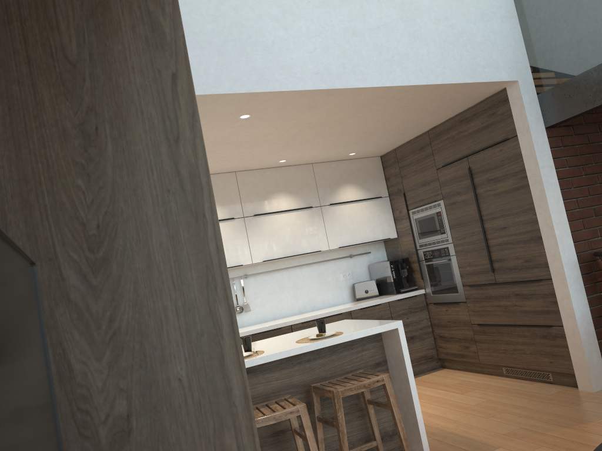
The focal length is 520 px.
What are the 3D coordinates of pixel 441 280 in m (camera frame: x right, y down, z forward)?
(1.82, 0.72, 6.78)

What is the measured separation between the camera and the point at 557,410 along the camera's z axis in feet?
11.8

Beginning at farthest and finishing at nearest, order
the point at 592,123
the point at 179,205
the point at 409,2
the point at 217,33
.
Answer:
the point at 592,123 → the point at 409,2 → the point at 217,33 → the point at 179,205

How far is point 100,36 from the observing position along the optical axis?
0.56 meters

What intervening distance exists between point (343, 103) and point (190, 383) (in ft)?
11.1

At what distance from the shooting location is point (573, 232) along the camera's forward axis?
400 cm

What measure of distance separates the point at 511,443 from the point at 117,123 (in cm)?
335

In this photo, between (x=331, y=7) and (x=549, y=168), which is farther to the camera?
(x=549, y=168)

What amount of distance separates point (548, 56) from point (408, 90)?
120cm

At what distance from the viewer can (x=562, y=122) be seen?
397 centimetres

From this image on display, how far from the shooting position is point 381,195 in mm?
5851

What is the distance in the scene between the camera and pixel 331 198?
5612mm

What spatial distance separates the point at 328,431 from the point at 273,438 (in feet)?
1.18

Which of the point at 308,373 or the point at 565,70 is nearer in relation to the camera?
the point at 308,373

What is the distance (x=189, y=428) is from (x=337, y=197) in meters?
5.16

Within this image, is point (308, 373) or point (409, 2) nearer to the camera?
point (308, 373)

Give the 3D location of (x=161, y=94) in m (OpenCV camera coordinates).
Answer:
(-0.15, -0.14, 0.57)

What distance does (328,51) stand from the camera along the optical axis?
11.2 feet

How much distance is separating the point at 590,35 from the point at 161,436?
4112 millimetres

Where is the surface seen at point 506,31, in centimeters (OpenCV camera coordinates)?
(160, -152, 407)

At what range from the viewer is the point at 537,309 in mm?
4183

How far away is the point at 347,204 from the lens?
5.68m

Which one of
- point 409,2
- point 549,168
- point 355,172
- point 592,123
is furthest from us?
point 355,172
